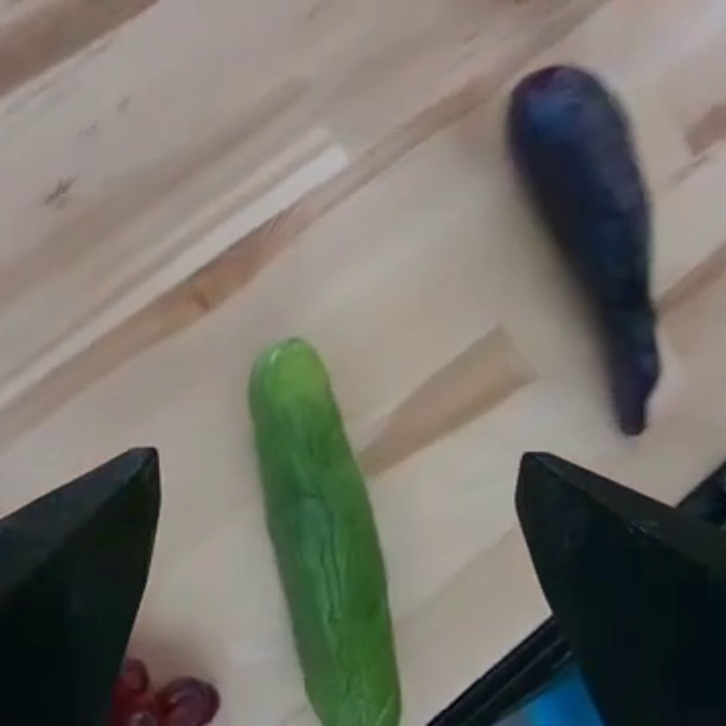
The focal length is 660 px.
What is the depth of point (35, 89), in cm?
23.4
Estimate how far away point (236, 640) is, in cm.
27.6
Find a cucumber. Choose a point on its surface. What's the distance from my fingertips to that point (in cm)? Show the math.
Where the fingertips would meet: at (353, 483), depth ≈ 11.0 cm
Cucumber: at (313, 480), depth ≈ 24.1 cm
Forward = object depth - fingertip depth = 24.1 - 11.0 = 13.1 cm
Right of the fingertips ≈ -0.2 cm
Down from the fingertips ≈ 2.2 cm
Distance = √(forward² + right² + down²) = √(13.1² + (-0.2)² + 2.2²) = 13.3 cm
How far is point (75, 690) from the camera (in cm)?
7.4
